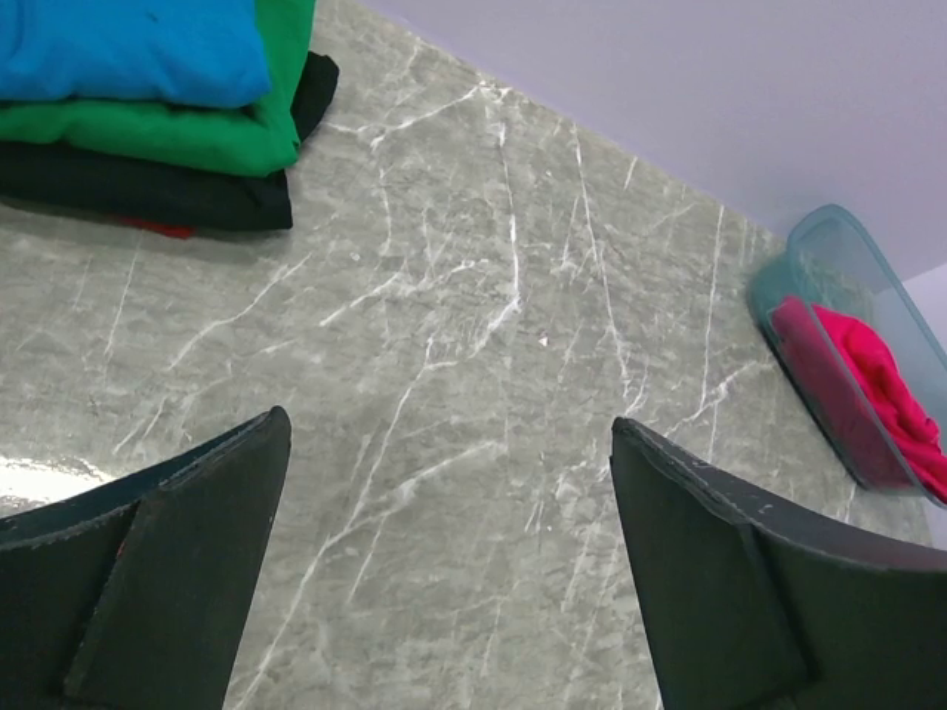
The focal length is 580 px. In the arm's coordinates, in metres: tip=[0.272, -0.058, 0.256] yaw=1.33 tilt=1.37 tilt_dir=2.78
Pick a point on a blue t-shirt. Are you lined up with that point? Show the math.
Blue t-shirt: at (193, 52)
Where the gripper would land if it went straight down: (252, 542)
Offset right in the picture ≈ -0.095 m
Offset up in the picture ≈ 0.229 m
Picture right, in the arm's axes = (cos(yaw), sin(yaw)) = (cos(1.33), sin(1.33)) = (0.238, 0.971)
Picture up, in the arm's axes = (-sin(yaw), cos(yaw)) = (-0.971, 0.238)
Move = offset right × picture right + offset up × picture up = -0.095 × (0.238, 0.971) + 0.229 × (-0.971, 0.238) = (-0.245, -0.038) m
New position = tip + move = (0.272, -0.058) + (-0.245, -0.038) = (0.027, -0.096) m
Distance to move = √((-0.245)² + (-0.038)²) = 0.248 m
Lined up (within 0.02 m)? 0.248 ≥ 0.02, so no
